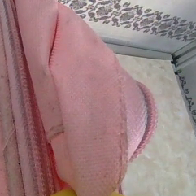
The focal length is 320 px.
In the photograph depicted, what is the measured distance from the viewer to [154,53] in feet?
2.540

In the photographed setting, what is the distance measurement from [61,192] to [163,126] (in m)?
0.603

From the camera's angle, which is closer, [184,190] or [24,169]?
[24,169]

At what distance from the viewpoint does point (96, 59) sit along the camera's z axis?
0.094 meters

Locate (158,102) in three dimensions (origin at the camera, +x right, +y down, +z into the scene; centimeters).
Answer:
(12.8, 0.9, 69.1)

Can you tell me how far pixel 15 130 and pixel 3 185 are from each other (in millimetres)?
18

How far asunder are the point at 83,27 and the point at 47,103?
3.0 centimetres

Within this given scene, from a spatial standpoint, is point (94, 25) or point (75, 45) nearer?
point (75, 45)

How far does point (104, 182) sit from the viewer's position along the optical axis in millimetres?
77

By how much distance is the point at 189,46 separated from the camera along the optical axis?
2.685 ft

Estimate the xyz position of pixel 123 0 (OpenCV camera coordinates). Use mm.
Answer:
(44, -170, 556)

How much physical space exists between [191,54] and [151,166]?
351 mm

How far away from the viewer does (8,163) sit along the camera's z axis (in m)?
0.103

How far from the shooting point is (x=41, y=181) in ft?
0.332

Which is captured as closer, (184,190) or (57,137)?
(57,137)

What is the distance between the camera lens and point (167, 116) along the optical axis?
2.277 feet

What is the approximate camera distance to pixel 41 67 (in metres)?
0.096

